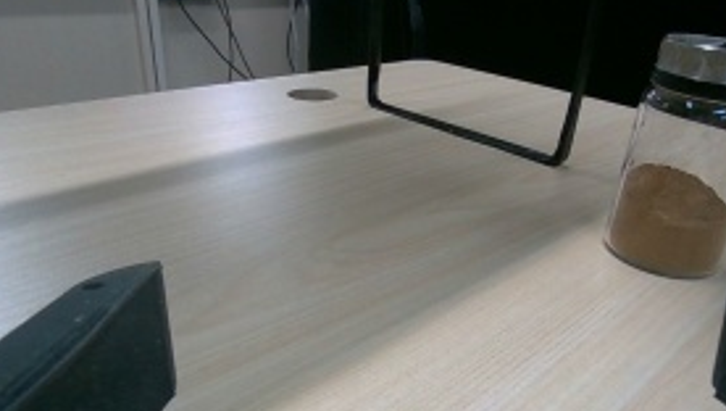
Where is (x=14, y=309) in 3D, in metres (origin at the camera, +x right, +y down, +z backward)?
(-0.139, 0.042, -0.233)

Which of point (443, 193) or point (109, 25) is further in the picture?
point (109, 25)

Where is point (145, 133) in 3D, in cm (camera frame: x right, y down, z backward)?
(-16.3, -5.4, -44.5)

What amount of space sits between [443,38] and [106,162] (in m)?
1.17

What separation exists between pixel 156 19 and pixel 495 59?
93.7 cm

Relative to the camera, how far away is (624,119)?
1.755ft

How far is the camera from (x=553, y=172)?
39.9 centimetres

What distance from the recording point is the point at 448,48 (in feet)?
4.66

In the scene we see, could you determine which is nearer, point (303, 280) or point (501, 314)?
point (501, 314)

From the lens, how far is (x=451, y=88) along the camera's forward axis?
620mm

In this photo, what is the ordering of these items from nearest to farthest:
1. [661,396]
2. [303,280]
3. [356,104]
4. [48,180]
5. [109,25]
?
[661,396] → [303,280] → [48,180] → [356,104] → [109,25]

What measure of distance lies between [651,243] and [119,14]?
1593 millimetres

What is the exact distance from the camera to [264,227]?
30.6 centimetres

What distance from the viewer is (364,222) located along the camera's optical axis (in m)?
0.32

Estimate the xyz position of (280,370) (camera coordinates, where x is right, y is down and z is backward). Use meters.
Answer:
(-0.029, 0.059, -0.204)

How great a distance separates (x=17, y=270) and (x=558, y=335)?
0.24 meters

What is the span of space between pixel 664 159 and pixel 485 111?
288mm

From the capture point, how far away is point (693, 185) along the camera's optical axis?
0.25 m

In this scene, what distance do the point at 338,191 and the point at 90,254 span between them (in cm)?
14.2

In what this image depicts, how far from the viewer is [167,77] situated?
5.551ft

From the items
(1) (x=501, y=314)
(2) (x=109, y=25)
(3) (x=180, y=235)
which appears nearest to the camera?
(1) (x=501, y=314)

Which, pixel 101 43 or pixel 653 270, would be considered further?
pixel 101 43

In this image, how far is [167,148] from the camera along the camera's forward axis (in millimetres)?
414
